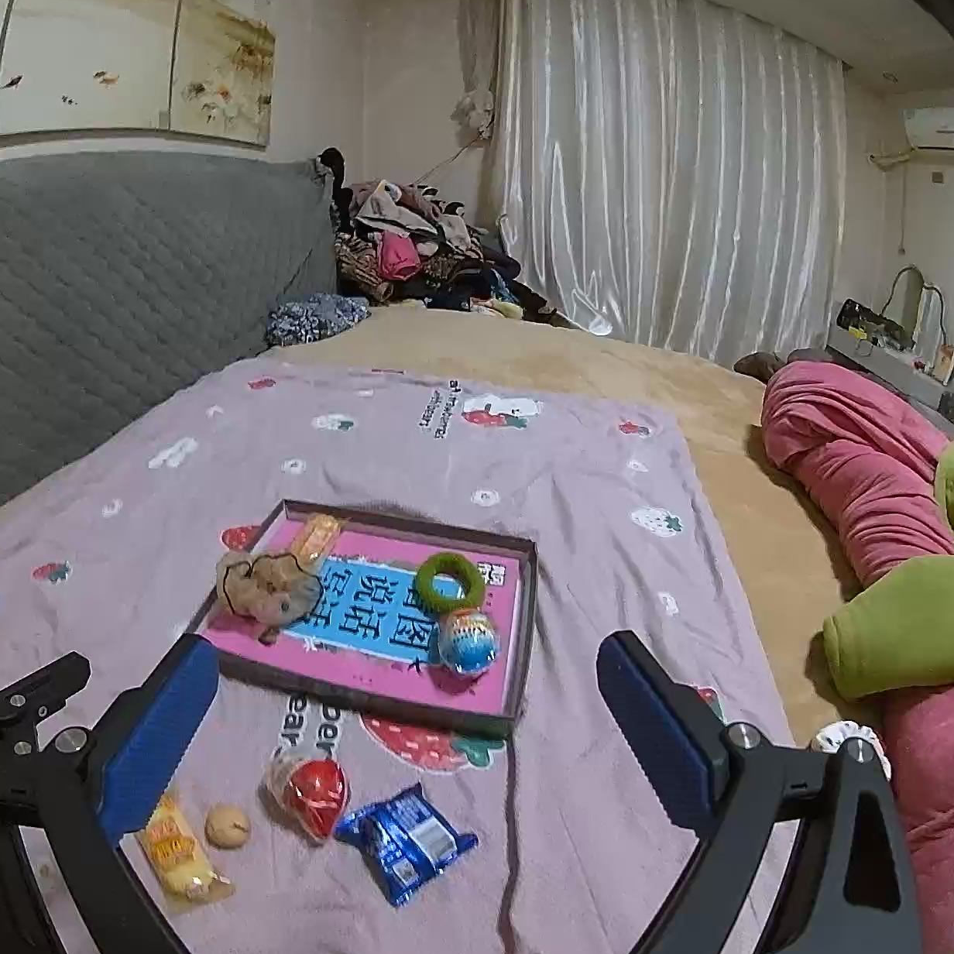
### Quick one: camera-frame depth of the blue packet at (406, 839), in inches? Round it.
I'd estimate 10 in.

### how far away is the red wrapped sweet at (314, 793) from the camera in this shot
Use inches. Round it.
Somewhere near 10 in.

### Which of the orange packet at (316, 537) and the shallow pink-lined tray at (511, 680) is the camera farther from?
The orange packet lies farther out.

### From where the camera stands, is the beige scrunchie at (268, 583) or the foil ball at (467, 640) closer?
The foil ball, it seems.

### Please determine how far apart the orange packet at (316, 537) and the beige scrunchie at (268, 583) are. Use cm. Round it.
Straight line: 9 cm.

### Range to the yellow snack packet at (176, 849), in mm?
Roughly 221 mm.

